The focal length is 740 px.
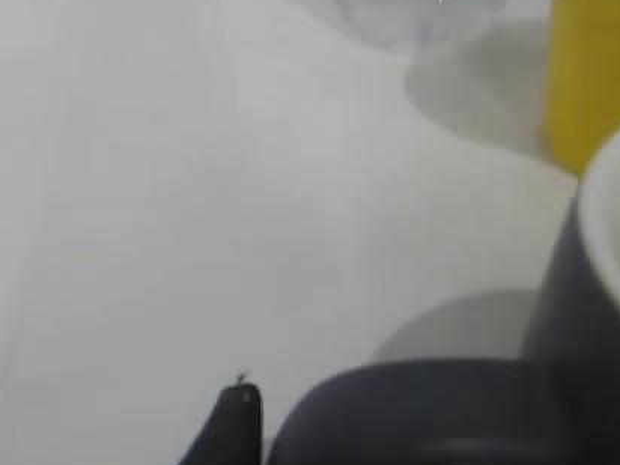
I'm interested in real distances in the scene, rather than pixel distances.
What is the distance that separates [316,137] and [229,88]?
0.04 metres

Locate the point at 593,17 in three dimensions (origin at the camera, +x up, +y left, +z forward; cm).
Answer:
(4.9, -6.4, 17.4)

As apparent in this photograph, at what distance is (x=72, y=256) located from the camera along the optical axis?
0.656 ft

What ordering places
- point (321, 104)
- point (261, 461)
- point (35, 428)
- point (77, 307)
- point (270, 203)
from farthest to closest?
1. point (321, 104)
2. point (270, 203)
3. point (77, 307)
4. point (35, 428)
5. point (261, 461)

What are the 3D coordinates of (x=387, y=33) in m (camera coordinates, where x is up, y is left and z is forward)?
(0.068, -0.026, 0.258)

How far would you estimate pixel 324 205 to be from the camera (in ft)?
0.68

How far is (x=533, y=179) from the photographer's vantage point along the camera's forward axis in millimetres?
207

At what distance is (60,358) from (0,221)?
5.9 centimetres

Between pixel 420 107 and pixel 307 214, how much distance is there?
0.06 metres

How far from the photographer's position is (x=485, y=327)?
17.2cm

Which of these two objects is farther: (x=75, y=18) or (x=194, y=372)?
(x=75, y=18)

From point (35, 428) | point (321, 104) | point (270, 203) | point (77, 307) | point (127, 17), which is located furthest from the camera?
point (127, 17)

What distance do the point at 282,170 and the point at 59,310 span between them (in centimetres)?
7.5

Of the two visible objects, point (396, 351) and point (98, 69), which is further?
point (98, 69)

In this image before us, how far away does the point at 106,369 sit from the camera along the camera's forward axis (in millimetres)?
171

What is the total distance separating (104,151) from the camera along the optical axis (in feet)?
0.76

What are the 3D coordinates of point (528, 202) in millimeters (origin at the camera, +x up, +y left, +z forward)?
(8, -58, 201)

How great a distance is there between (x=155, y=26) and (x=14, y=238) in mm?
119

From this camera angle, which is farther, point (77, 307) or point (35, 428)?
point (77, 307)

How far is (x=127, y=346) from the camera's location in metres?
0.18

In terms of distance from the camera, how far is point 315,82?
251 mm

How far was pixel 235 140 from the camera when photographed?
0.759 feet

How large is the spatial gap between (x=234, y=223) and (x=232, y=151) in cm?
3.3
